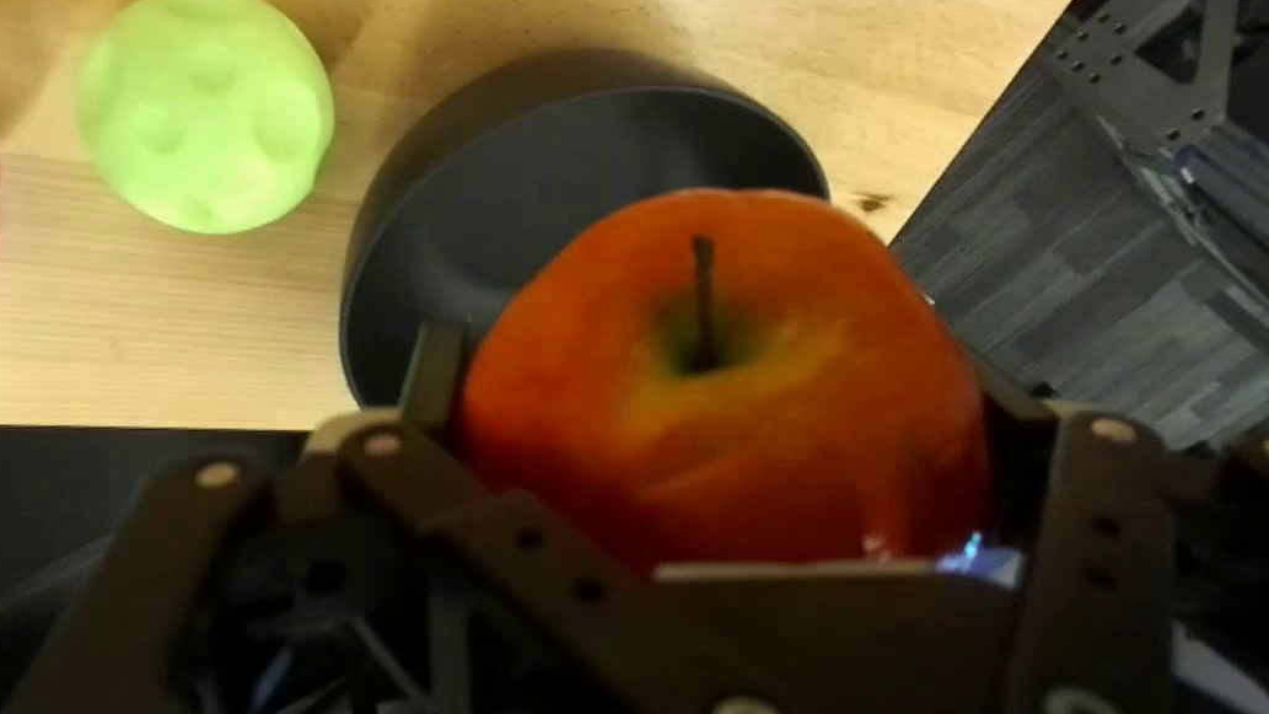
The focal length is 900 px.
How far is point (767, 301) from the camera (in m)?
0.127
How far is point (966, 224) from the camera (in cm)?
186.8
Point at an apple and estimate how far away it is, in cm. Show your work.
Location: (719, 395)
Opposite edges: (462, 391), (968, 364)
Size in pixels = √((968 - 462)² + (391 - 364)²) = 507 px
Real size ≈ 7.0 cm
Distance from the camera = focal length × real size / size in pixels = 900 × 7.0 / 507 = 12.4 cm
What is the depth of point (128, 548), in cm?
9.5
